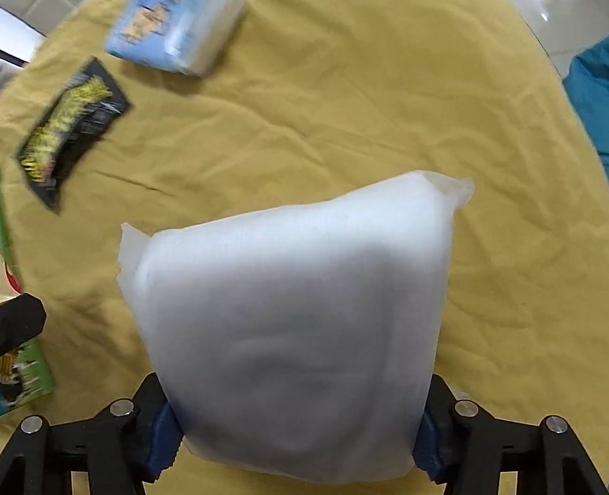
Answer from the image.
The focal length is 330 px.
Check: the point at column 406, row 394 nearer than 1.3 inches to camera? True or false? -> False
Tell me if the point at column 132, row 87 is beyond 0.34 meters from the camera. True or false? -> False
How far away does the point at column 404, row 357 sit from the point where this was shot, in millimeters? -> 74 millimeters
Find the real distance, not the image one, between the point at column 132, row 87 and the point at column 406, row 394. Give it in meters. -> 0.254 meters
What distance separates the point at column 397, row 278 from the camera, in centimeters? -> 7.0 centimeters
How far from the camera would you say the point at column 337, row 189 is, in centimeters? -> 17.5 centimeters
